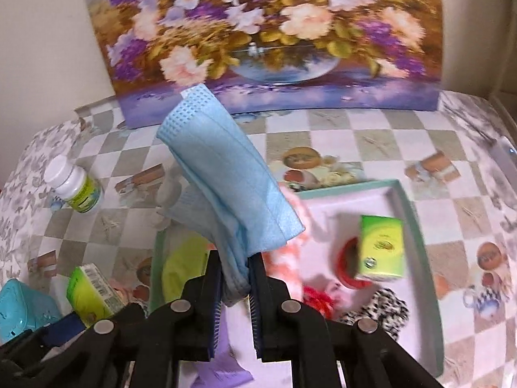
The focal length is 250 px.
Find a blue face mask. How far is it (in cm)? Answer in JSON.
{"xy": [227, 182], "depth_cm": 11.7}
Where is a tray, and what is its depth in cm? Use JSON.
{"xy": [409, 206], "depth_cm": 22.8}
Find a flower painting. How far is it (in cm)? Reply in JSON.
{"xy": [264, 6], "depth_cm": 28.4}
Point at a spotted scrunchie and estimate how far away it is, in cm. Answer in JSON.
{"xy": [382, 308], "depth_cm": 18.5}
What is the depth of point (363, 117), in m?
0.345
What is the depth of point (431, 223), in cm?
23.5
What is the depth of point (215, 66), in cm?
35.8
